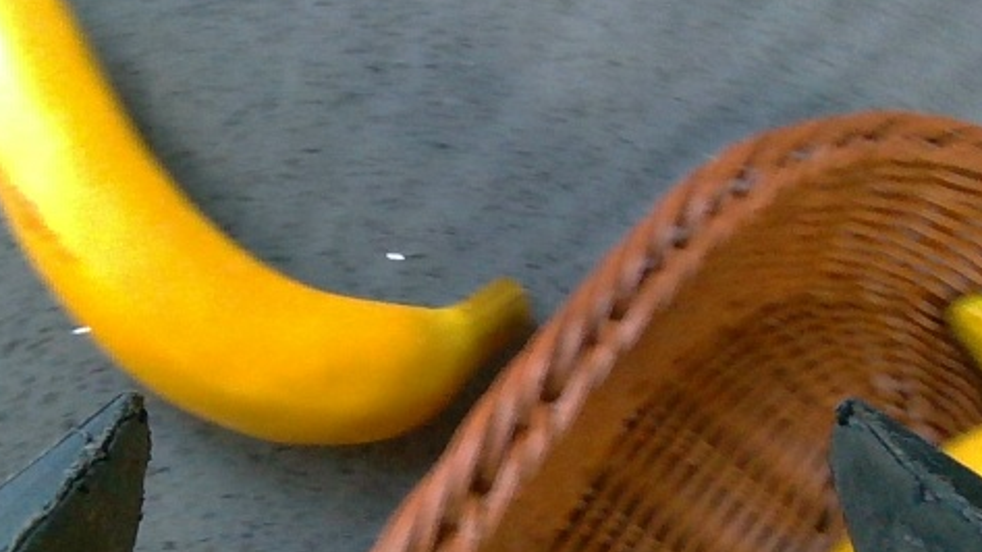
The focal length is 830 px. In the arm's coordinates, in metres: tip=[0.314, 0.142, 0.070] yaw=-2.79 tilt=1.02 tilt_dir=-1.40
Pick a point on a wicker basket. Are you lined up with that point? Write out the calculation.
Wicker basket: pixel (625, 507)
Going straight down, the gripper lands at: (305, 537)
Error right in the image ≈ 0.082 m
Error up in the image ≈ 0.009 m
Image right, in the arm's axes = (cos(yaw), sin(yaw)) = (cos(-2.79), sin(-2.79)) = (-0.939, -0.344)
Image up, in the arm's axes = (-sin(yaw), cos(yaw)) = (0.344, -0.939)
Move = error right × image right + error up × image up = 0.082 × (-0.939, -0.344) + 0.009 × (0.344, -0.939) = (-0.074, -0.037) m
Goal = tip + move = (0.314, 0.142) + (-0.074, -0.037) = (0.240, 0.105) m
Length of the move = √((-0.074)² + (-0.037)²) = 0.083 m
Lined up (within 0.02 m)? 0.083 ≥ 0.02, so no
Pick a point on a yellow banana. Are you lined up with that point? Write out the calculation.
Yellow banana: pixel (258, 351)
Going straight down, the gripper lands at: (305, 537)
Error right in the image ≈ -0.019 m
Error up in the image ≈ 0.035 m
Image right, in the arm's axes = (cos(yaw), sin(yaw)) = (cos(-2.79), sin(-2.79)) = (-0.939, -0.344)
Image up, in the arm's axes = (-sin(yaw), cos(yaw)) = (0.344, -0.939)
Move = error right × image right + error up × image up = -0.019 × (-0.939, -0.344) + 0.035 × (0.344, -0.939) = (0.030, -0.026) m
Goal = tip + move = (0.314, 0.142) + (0.030, -0.026) = (0.344, 0.116) m
Length of the move = √(0.030² + (-0.026)²) = 0.040 m
Lined up (within 0.02 m)? 0.040 ≥ 0.02, so no
